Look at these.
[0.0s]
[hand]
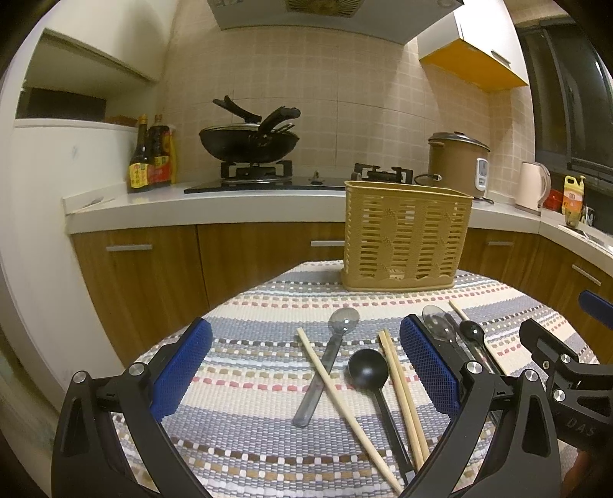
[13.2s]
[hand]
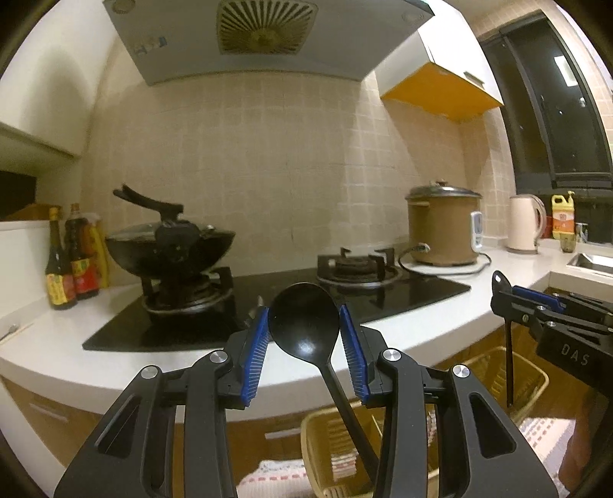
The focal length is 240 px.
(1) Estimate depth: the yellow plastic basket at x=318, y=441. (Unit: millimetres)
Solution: 124 mm
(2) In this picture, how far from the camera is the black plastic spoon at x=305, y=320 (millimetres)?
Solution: 121 mm
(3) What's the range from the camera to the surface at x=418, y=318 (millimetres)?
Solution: 319 mm
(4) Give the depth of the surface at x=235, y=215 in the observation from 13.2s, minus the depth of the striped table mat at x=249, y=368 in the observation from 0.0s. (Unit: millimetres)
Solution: 545 mm
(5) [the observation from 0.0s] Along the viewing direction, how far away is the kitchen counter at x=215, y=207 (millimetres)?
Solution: 399 mm
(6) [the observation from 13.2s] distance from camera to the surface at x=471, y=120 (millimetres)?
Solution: 863 mm
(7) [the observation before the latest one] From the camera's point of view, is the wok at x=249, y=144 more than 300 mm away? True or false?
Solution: true
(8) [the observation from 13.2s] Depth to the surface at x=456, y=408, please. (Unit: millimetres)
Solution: 49 mm
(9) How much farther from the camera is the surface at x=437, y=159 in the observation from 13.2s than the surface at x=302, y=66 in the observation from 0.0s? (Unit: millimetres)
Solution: 161 mm
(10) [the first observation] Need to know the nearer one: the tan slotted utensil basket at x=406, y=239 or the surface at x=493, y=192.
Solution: the tan slotted utensil basket at x=406, y=239
